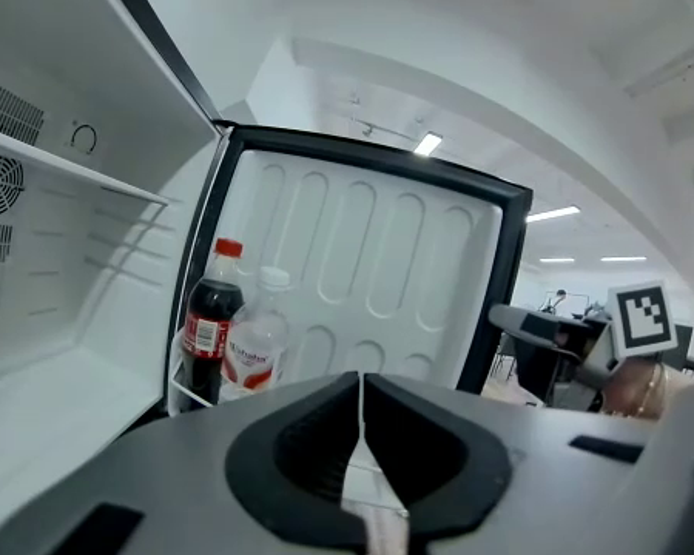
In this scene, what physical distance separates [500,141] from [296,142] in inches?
139.14

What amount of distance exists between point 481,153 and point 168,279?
398.1cm

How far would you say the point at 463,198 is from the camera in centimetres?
24.4

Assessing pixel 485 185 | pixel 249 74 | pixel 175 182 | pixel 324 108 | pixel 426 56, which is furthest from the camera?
pixel 324 108

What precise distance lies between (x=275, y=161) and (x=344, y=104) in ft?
10.462

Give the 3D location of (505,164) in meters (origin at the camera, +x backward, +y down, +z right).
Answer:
(-2.964, -1.766, 2.490)

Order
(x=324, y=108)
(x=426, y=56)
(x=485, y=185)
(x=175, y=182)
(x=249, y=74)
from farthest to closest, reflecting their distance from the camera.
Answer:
(x=324, y=108), (x=426, y=56), (x=249, y=74), (x=175, y=182), (x=485, y=185)

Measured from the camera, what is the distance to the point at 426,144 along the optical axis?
8.775ft

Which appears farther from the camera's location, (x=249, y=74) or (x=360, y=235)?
(x=249, y=74)

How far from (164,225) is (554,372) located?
1.734 feet

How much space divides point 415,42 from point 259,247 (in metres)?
1.465

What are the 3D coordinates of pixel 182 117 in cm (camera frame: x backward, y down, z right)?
(-22.7, -19.9, -21.5)

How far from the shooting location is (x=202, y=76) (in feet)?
2.234

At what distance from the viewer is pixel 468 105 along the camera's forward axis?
41.48 inches

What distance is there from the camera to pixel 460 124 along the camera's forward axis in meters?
2.477

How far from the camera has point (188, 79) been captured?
0.181 metres

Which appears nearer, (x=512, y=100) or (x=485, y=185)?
(x=485, y=185)

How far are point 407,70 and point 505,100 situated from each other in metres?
0.597

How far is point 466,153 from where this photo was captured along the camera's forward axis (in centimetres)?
307.5

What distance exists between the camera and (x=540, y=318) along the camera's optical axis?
0.187 m

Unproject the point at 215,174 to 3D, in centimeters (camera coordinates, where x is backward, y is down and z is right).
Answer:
(-29.6, -14.5, -19.3)

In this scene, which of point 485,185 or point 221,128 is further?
point 221,128

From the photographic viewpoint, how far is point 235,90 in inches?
29.35
